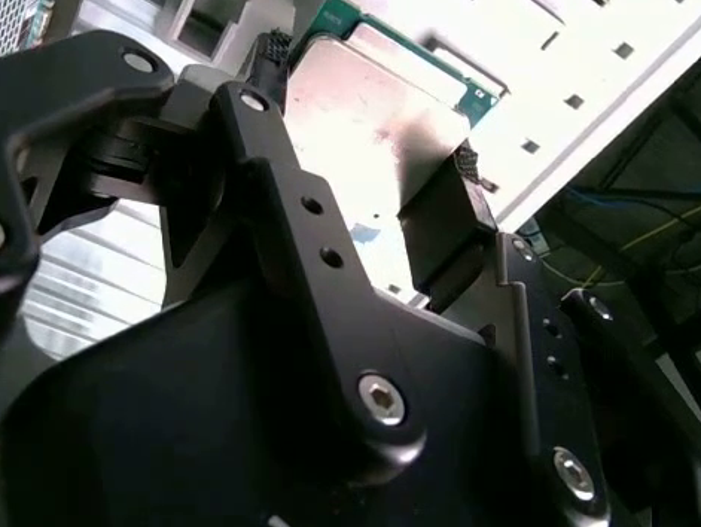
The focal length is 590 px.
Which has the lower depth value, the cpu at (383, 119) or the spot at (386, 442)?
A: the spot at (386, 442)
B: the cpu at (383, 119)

A

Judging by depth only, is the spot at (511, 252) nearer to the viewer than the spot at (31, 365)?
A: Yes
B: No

B

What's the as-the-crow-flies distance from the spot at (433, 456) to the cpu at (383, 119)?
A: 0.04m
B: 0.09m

B

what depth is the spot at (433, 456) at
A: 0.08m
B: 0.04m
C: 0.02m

A

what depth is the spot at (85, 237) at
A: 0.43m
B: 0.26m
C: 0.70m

A

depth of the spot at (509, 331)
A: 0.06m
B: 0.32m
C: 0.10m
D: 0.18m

C

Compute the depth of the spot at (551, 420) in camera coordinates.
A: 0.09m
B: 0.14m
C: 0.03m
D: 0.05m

A

